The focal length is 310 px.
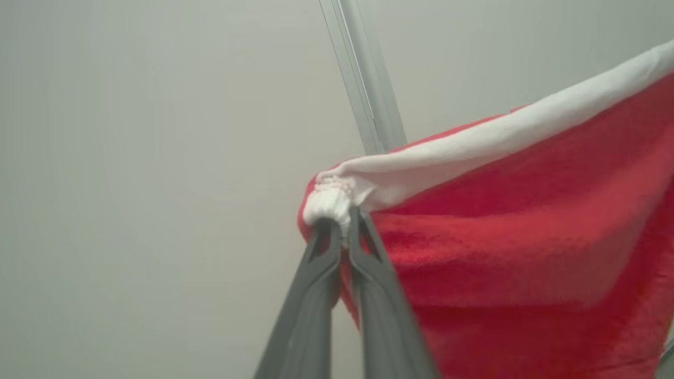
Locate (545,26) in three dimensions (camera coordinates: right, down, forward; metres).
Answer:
(0.370, -0.292, 0.529)

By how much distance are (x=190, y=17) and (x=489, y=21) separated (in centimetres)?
44.7

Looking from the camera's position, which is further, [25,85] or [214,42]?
[214,42]

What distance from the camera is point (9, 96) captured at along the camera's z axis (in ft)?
0.99

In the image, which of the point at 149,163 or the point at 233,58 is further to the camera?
the point at 233,58

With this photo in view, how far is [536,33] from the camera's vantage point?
0.53 meters

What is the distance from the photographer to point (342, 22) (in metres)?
0.45

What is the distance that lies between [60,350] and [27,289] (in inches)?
2.82

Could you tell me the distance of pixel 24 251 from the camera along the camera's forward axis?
0.30m

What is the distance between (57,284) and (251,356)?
22.5 cm

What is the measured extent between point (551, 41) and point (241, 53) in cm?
53.7

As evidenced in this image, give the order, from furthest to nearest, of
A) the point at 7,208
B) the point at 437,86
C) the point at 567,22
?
the point at 567,22, the point at 437,86, the point at 7,208

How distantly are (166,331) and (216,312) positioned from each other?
0.06 meters

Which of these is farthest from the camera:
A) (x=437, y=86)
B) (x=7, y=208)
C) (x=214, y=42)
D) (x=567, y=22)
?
(x=567, y=22)

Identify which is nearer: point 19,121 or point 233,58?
point 19,121

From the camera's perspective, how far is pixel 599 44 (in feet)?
1.89

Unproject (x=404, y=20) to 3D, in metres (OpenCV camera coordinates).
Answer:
(0.101, -0.253, 0.458)

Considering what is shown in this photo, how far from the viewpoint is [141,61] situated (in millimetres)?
353

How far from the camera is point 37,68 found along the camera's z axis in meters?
0.31

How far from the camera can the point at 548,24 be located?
1.741 feet

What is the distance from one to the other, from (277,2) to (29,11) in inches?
10.64

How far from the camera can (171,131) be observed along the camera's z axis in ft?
1.19

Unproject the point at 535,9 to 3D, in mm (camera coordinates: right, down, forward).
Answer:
(339, -308, 508)
